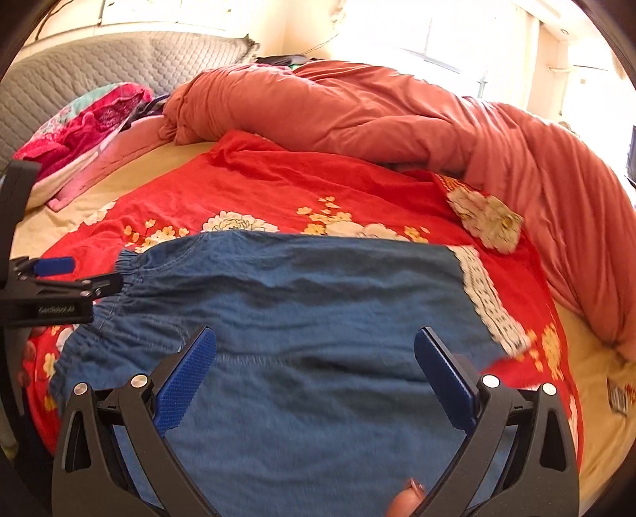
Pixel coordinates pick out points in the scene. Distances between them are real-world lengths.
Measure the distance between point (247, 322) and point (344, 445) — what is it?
134 millimetres

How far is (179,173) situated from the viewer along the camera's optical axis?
1.454 feet

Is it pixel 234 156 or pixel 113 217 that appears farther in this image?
pixel 234 156

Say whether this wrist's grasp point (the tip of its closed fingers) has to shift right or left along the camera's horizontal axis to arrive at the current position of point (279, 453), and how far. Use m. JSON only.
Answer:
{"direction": "left", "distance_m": 0.026}

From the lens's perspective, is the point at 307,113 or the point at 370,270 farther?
the point at 307,113

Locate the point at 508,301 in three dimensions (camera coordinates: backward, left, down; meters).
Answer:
(-0.278, -0.288, 0.060)

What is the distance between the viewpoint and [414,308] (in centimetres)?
25.0

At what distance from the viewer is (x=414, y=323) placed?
0.772 feet

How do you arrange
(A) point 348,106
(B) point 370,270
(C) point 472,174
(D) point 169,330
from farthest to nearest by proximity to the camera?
(A) point 348,106, (C) point 472,174, (B) point 370,270, (D) point 169,330

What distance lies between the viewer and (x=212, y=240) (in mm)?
268

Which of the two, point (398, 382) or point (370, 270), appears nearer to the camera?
point (398, 382)

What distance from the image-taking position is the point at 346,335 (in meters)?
0.20

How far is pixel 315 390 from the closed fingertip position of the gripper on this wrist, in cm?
7.1

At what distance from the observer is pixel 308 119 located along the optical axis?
489 millimetres

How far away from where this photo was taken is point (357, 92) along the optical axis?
1.655 feet

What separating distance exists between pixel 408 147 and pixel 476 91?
338.5 centimetres

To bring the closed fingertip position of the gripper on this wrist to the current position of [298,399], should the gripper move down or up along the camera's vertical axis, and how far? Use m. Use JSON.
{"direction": "down", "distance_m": 0.067}

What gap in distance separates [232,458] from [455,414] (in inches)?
5.61

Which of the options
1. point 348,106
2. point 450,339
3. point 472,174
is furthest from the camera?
point 348,106

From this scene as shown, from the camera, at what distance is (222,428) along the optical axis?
0.436 feet

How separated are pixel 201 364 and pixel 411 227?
1.225ft

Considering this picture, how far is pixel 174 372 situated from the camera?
6.9cm

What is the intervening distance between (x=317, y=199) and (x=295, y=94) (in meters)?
0.29

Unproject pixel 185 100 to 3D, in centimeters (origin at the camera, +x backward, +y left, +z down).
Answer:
(-56.8, 41.6, -51.4)

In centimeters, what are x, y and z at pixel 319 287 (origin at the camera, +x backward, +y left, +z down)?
(-25.3, -0.4, 2.7)

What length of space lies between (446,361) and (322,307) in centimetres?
16.9

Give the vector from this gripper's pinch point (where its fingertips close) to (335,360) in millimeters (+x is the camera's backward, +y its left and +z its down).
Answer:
(-53, -14, 42)
